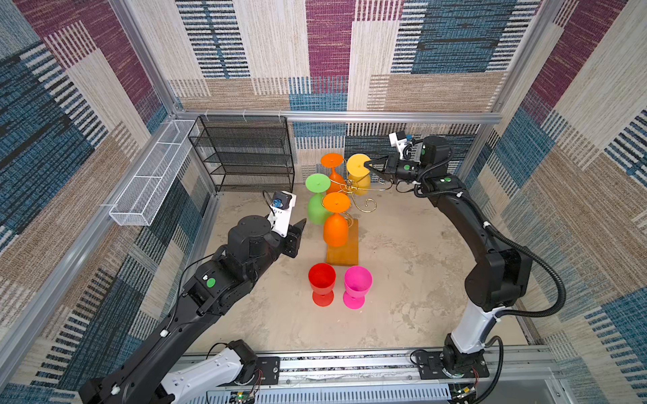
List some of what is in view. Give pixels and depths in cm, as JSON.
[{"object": "pink wine glass", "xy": [359, 280], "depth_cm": 81.3}, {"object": "red wine glass", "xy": [321, 275], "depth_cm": 77.7}, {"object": "black mesh shelf", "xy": [241, 148], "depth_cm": 110.8}]
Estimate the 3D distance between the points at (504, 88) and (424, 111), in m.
0.271
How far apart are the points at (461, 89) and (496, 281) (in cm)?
74.3
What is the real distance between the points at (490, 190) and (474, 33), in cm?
57.0
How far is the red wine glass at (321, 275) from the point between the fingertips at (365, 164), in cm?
36.3
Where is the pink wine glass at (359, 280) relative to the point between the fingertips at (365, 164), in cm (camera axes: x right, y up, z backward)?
-1.4, -36.2, -3.9
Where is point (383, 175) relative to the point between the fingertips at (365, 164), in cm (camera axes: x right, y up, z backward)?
4.6, -4.2, 4.6
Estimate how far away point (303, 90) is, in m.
0.914
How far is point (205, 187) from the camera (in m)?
1.208
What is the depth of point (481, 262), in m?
0.493
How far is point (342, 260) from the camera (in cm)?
96.9
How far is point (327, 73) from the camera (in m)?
0.868
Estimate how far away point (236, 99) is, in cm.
93.5
